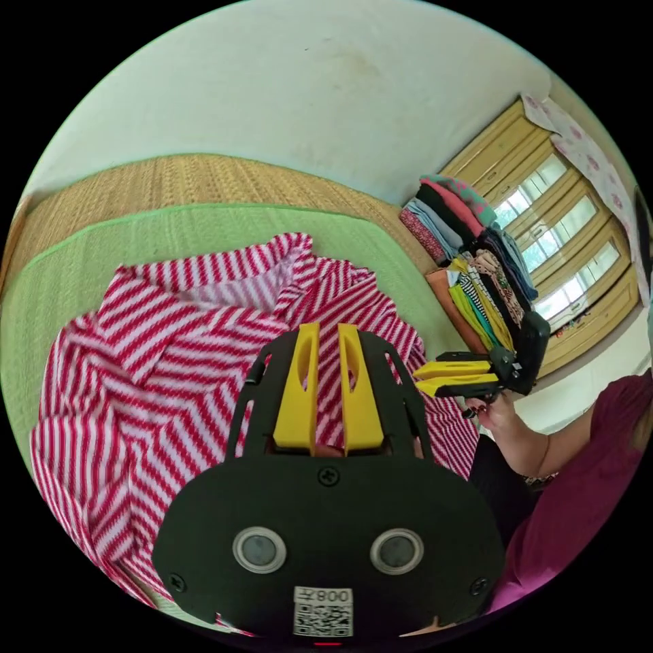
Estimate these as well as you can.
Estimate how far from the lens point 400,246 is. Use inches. 29.8
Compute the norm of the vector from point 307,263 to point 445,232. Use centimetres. 106.4
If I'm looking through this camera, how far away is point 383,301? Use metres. 0.427
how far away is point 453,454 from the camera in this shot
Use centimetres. 33.7
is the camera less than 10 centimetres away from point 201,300 nope
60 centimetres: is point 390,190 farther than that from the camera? yep
